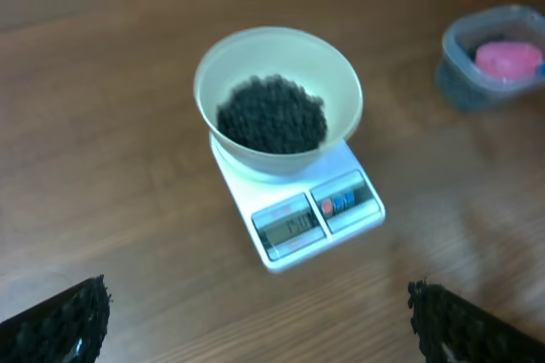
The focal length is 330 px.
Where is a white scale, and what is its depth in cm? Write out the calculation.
Position in the image: (306, 210)
Edge pixels: (238, 206), (351, 153)
Size in pixels = sqrt((351 - 238)**2 + (206 - 153)**2) = 125 px
Real size ~ 14.9 cm
Depth = focal length * real size / size in pixels = 330 * 14.9 / 125 = 39.3 cm
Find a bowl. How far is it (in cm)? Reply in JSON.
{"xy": [268, 50], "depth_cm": 38.0}
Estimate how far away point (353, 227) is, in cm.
36.0
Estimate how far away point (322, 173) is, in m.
0.378
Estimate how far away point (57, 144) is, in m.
0.400
